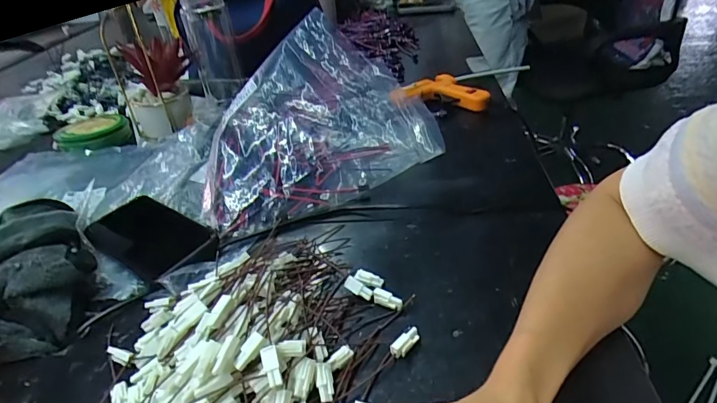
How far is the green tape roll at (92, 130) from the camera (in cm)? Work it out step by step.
Opposite edges: (53, 140), (130, 127)
Actual span: about 11.7 cm
Apparent span = sqrt((130 - 53)^2 + (140 - 127)^2) = 78 px
Focal length: about 440 px
Distance = focal length * actual span / apparent span = 440 * 11.7 / 78 = 66.0 cm
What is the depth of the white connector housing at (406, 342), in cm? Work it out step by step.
Opposite edges: (391, 354), (417, 328)
Actual span: about 2.7 cm
Apparent span = sqrt((417 - 391)^2 + (354 - 328)^2) = 37 px
Distance = focal length * actual span / apparent span = 440 * 2.7 / 37 = 32.1 cm
